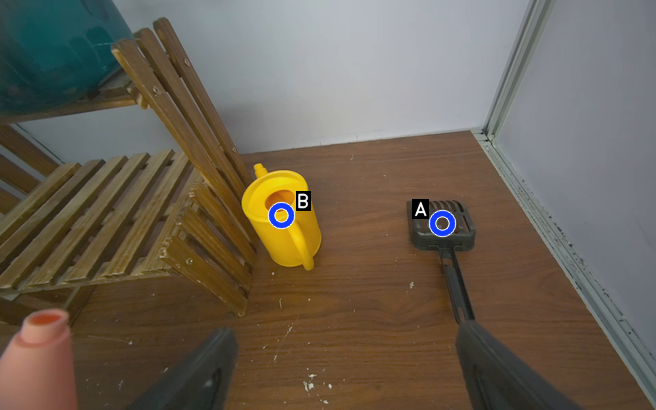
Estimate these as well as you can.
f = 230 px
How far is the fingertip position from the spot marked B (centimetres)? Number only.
22.2
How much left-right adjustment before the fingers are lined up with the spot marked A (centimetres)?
15.8 right
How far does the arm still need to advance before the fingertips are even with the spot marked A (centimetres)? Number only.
24.7
